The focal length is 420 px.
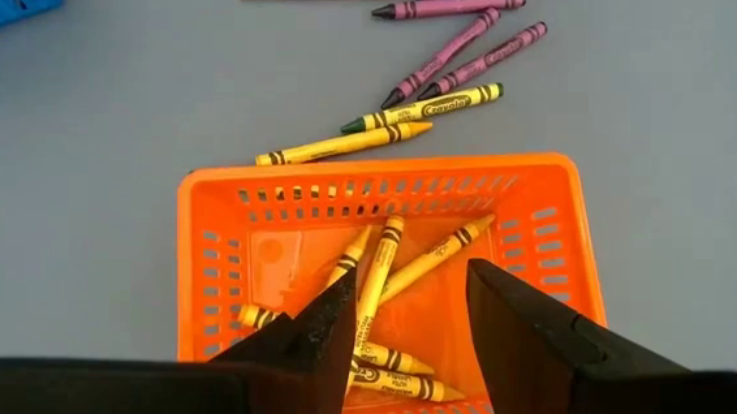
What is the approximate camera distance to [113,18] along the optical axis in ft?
0.707

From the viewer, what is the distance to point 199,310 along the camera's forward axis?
146 mm

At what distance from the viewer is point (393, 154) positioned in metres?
0.221

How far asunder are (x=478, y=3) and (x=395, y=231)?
14.4 cm

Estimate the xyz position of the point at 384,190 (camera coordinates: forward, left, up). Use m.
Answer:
(0.176, -0.007, 0.007)

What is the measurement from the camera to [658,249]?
0.759 feet

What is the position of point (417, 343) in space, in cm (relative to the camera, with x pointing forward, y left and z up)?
(20.1, -2.3, -6.5)

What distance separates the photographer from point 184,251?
144 mm

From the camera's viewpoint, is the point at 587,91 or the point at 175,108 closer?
the point at 175,108

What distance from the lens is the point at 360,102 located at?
225mm

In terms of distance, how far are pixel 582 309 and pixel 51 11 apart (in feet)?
0.939

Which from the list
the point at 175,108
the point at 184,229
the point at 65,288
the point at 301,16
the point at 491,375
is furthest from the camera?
the point at 301,16

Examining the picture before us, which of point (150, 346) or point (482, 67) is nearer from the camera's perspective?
point (150, 346)

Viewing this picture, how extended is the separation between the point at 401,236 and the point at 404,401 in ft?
0.253

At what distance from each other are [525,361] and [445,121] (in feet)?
0.567

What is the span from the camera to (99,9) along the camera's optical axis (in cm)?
21.5

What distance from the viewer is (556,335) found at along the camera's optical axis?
66mm
